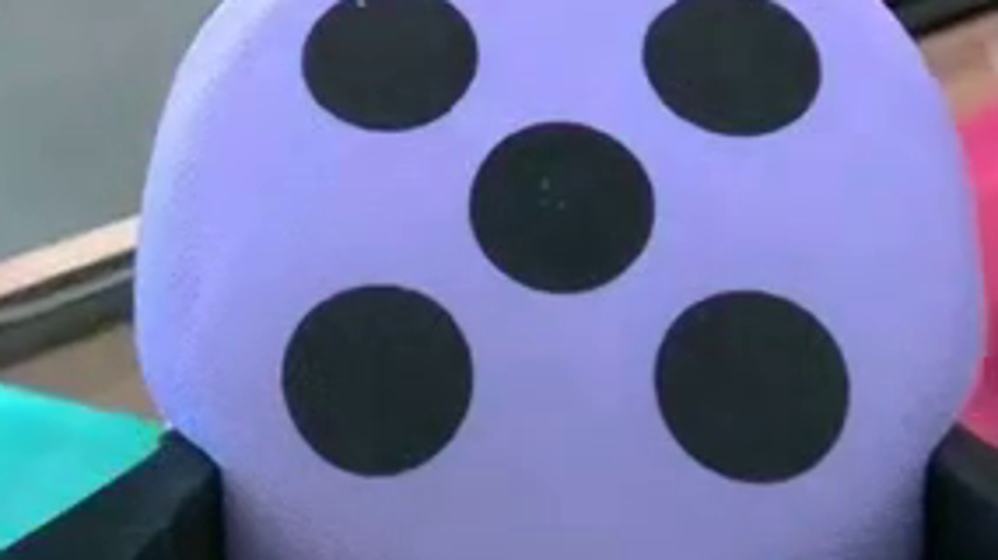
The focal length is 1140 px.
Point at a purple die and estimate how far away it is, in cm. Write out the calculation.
Pixel: (558, 295)
Endpoints: (138, 311), (982, 311)
Size in pixels = 982 - 138 = 844 px
Real size ~ 7.5 cm
Distance from the camera = focal length * real size / size in pixels = 1140 * 7.5 / 844 = 10.1 cm
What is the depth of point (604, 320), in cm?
9.8
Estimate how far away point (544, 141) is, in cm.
10.3
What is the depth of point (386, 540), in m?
0.093
